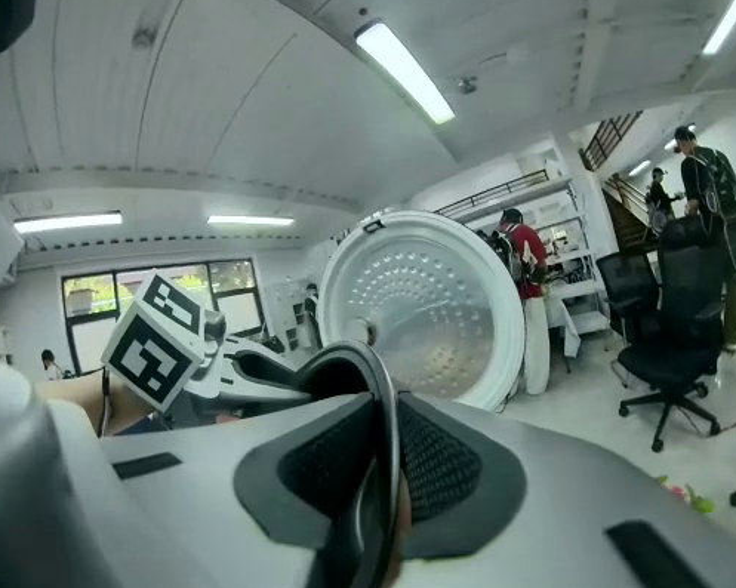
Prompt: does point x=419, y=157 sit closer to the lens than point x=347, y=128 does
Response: Nope

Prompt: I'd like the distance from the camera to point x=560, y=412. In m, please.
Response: 1.188

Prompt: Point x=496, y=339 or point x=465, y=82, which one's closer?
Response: point x=496, y=339

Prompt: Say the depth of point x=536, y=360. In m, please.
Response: 1.498

